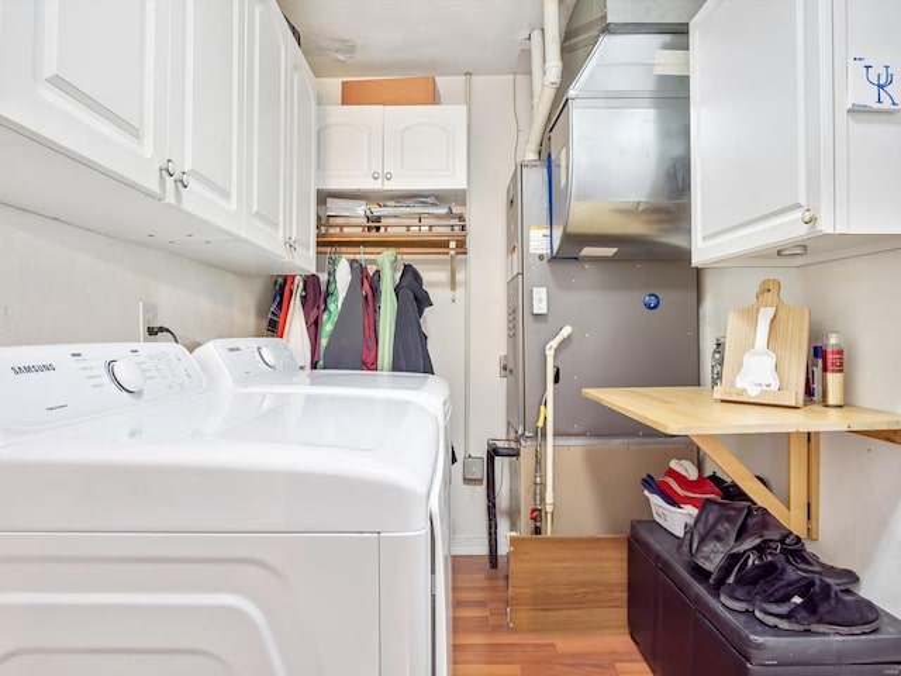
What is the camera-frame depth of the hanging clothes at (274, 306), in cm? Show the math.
Edge pixels: (280, 276), (269, 336)
Actual span across the line of sight ≈ 27.6 cm
Apparent span = √((280 - 269)² + (336 - 276)²) = 61 px
Focal length ≈ 500 px
Depth = focal length × actual span / apparent span = 500 × 27.6 / 61 = 226.2 cm
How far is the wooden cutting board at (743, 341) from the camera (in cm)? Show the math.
Edge pixels: (766, 278), (766, 405)
Actual span across the line of sight ≈ 34.8 cm
Apparent span = 405 - 278 = 127 px
Depth = focal length × actual span / apparent span = 500 × 34.8 / 127 = 137.0 cm
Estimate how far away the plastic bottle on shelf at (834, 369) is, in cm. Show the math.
Edge pixels: (833, 332), (833, 407)
Actual span across the line of sight ≈ 18.9 cm
Apparent span = 407 - 332 = 75 px
Depth = focal length × actual span / apparent span = 500 × 18.9 / 75 = 126.0 cm
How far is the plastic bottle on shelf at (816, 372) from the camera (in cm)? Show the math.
Edge pixels: (816, 344), (816, 401)
Actual span across the line of sight ≈ 15.5 cm
Apparent span = 401 - 344 = 57 px
Depth = focal length × actual span / apparent span = 500 × 15.5 / 57 = 136.0 cm
